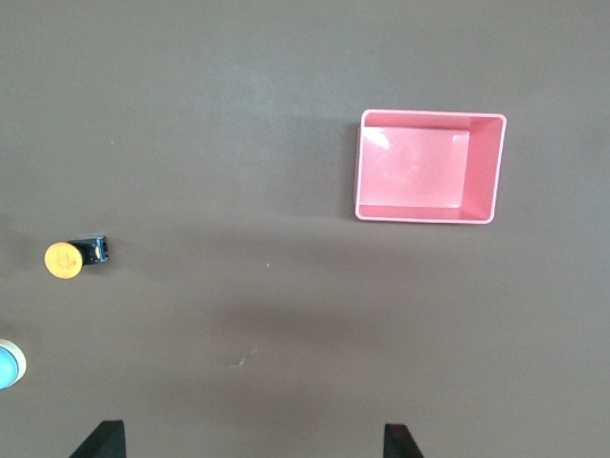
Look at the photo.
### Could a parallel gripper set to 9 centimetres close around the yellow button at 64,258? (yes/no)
Yes.

